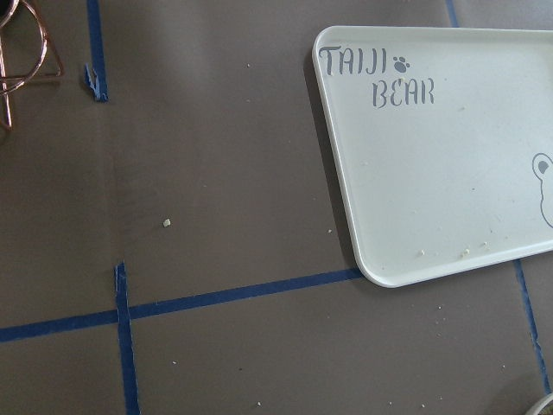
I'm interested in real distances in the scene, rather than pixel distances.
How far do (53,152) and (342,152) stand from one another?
0.828 feet

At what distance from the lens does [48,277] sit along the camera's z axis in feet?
0.98

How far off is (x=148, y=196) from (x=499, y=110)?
40.3 centimetres

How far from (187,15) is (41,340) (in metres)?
0.30

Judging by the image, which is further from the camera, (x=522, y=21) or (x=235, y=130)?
(x=522, y=21)

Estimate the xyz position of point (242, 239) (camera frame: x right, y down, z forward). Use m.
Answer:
(-0.030, 0.025, 0.348)

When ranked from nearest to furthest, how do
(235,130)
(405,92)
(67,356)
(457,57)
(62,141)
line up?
(67,356) → (62,141) → (235,130) → (405,92) → (457,57)

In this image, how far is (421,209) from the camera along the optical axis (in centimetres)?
40.8

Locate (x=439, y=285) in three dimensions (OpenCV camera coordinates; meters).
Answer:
(0.161, 0.075, 0.399)

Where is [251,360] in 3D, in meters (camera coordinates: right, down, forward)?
(-0.021, 0.124, 0.331)

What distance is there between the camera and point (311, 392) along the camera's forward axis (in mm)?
341

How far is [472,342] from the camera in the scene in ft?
1.31

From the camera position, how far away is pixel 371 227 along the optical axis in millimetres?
386

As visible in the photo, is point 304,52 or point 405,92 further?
point 405,92

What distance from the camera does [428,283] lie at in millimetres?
396

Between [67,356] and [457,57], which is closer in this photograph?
[67,356]

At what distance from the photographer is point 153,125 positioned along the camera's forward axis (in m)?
0.34

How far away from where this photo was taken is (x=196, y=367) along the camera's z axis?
0.32 m

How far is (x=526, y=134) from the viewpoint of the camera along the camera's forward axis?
0.47 m

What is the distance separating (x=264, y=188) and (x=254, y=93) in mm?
92

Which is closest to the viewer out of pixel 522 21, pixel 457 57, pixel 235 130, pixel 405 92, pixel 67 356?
pixel 67 356

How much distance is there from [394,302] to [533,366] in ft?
0.58

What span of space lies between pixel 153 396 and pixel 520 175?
0.44m
